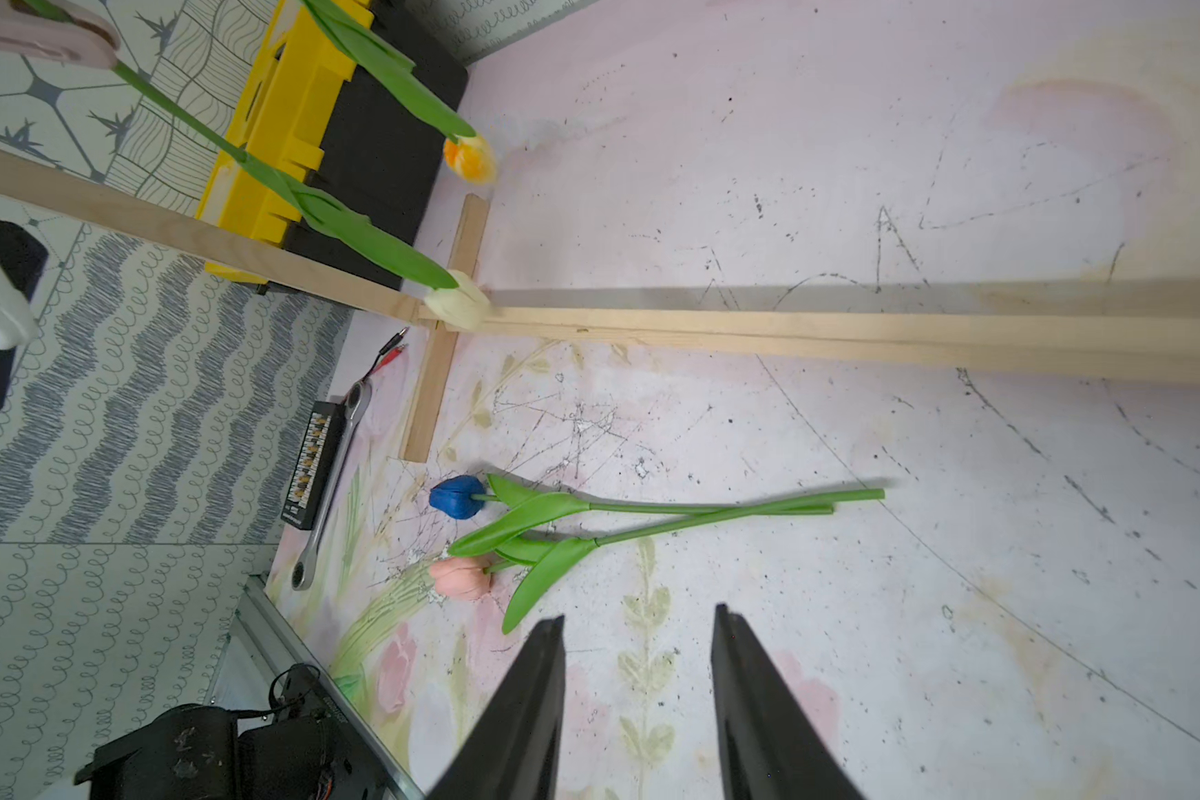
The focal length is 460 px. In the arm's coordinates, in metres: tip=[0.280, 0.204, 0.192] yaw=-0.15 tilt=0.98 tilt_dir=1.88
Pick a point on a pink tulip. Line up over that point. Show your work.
Pink tulip: at (462, 580)
Where the gripper would land: (829, 605)
Offset right in the image: about -0.258 m
Offset up in the image: about 0.007 m
Image right, in the arm's axes = (cos(yaw), sin(yaw)) = (cos(-0.15), sin(-0.15)) = (0.989, -0.149)
Image up, in the arm's axes = (-sin(yaw), cos(yaw)) = (0.149, 0.989)
Move = offset right * image right + offset up * image up = -0.258 * (0.989, -0.149) + 0.007 * (0.149, 0.989) = (-0.254, 0.045) m
New position = tip + move = (0.280, 0.204) + (-0.254, 0.045) = (0.026, 0.249) m
Length of the move = sqrt((-0.254)^2 + 0.045^2) = 0.258 m
Lined up before the move (within 0.02 m)? 0.258 >= 0.02, so no
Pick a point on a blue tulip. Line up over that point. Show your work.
Blue tulip: at (453, 500)
Where the gripper would land: (829, 605)
Offset right in the image: about -0.276 m
Offset up in the image: about 0.064 m
Image right, in the arm's axes = (cos(yaw), sin(yaw)) = (cos(-0.15), sin(-0.15)) = (0.989, -0.149)
Image up, in the arm's axes = (-sin(yaw), cos(yaw)) = (0.149, 0.989)
Move = offset right * image right + offset up * image up = -0.276 * (0.989, -0.149) + 0.064 * (0.149, 0.989) = (-0.263, 0.104) m
New position = tip + move = (0.280, 0.204) + (-0.263, 0.104) = (0.017, 0.308) m
Length of the move = sqrt((-0.263)^2 + 0.104^2) = 0.283 m
Lined up before the move (within 0.02 m)? 0.283 >= 0.02, so no
